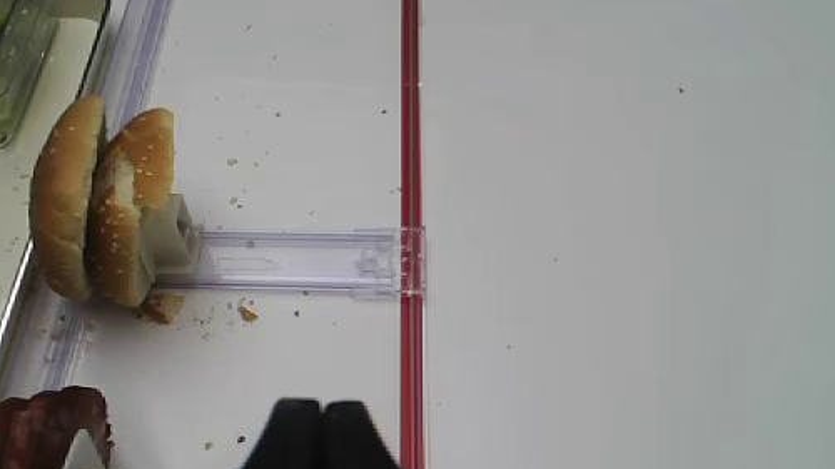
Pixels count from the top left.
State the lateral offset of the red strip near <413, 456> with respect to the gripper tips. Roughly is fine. With respect to the gripper tips, the lateral displacement of the red strip near <413, 456> is 4 centimetres to the right.
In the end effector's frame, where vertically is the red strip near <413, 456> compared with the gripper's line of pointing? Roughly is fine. In the tool frame, the up-or-down offset from the tool line to the red strip near <413, 456> is 14 centimetres down.
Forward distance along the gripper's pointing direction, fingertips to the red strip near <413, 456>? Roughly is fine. Only counting the approach direction, the red strip near <413, 456> is forward of the fingertip plane by 18 centimetres.
